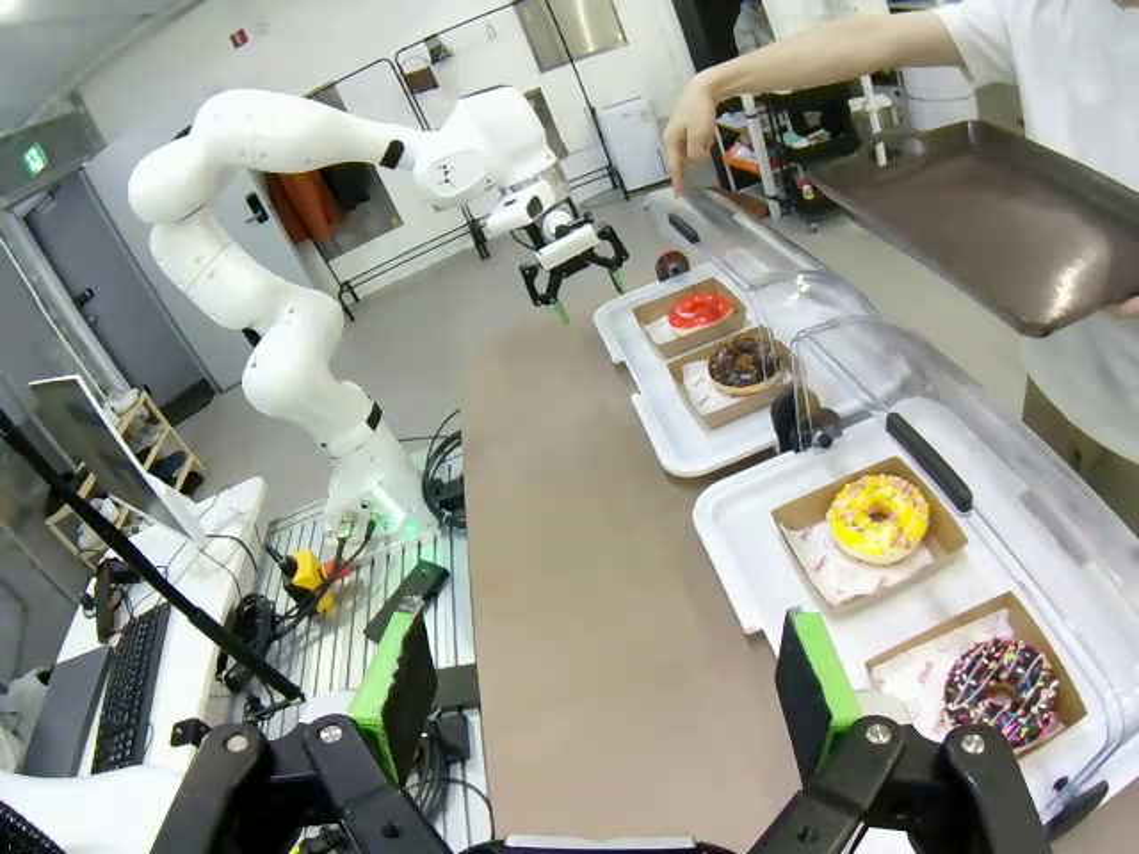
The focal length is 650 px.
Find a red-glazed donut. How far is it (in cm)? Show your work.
Pixel: (702, 310)
Edge pixels: (671, 311), (732, 311)
Size in pixels = 732 − 671 = 61 px
Actual size ≈ 9.0 cm
Distance = focal length × actual size ÷ size in pixels = 650 × 9.0 ÷ 61 = 95.9 cm
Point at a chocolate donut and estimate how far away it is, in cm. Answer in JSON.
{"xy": [1002, 685], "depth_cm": 37.4}
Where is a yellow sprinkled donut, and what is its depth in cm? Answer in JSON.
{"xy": [880, 515], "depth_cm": 54.5}
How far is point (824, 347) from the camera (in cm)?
50.6
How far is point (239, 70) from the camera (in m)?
3.262
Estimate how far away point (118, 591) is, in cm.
110.3
